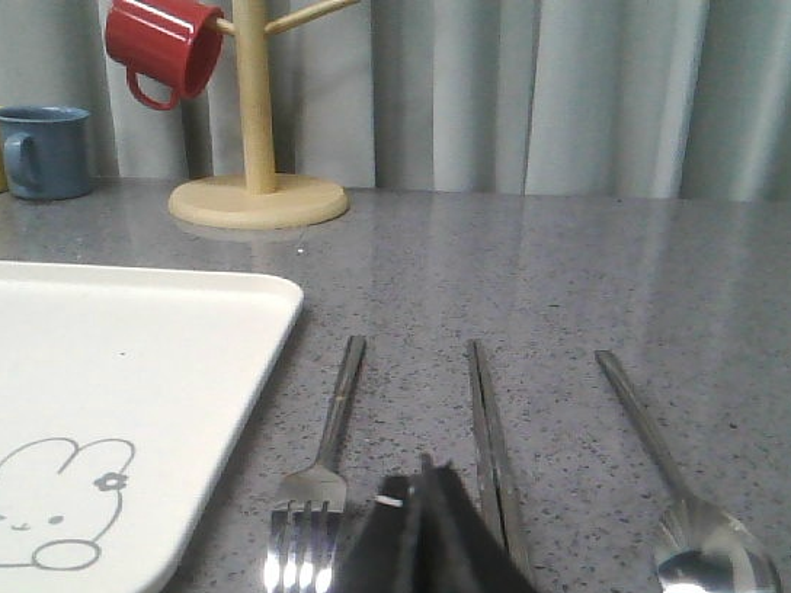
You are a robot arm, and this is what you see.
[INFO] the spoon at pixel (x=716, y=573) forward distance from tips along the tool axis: 86 mm
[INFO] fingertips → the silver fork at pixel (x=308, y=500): 131 mm
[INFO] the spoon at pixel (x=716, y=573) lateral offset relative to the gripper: right 91 mm
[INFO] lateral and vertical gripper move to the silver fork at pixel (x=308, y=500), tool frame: left 38 mm; down 66 mm
